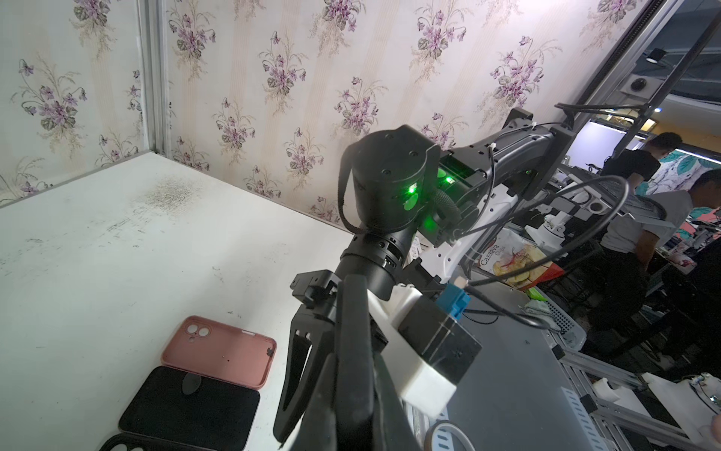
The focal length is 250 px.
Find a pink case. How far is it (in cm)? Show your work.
Pixel: (218, 351)
Opposite edges: (171, 338), (270, 364)
Size in the image = √((270 - 171)² + (364 - 338)²) = 102 px
True size ≈ 15.2 cm
Distance from the camera = focal length · true size / size in the image = 250 · 15.2 / 102 = 37.3 cm
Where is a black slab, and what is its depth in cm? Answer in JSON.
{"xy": [191, 405], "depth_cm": 32.6}
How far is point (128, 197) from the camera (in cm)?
55.8
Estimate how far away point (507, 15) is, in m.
0.560
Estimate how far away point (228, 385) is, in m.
0.358
